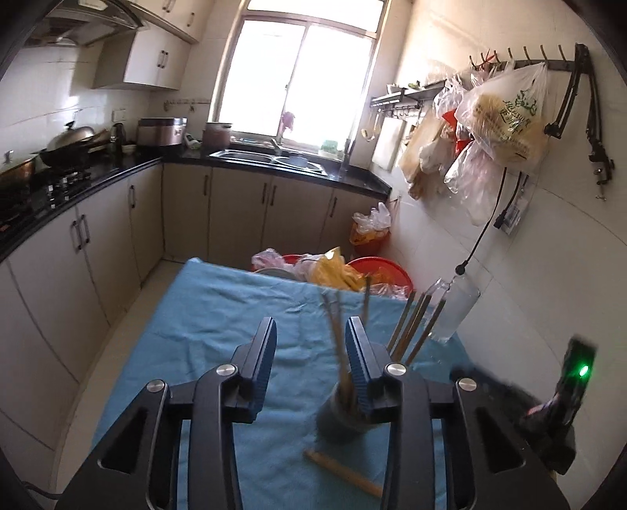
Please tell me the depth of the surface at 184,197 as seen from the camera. Roughly 1332mm.
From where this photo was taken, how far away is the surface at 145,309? Roughly 1150mm.
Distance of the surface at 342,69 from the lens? Roughly 1449mm.
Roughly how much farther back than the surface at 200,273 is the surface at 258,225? Roughly 959mm.
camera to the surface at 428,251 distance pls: Roughly 920mm.
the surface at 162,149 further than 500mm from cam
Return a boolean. True
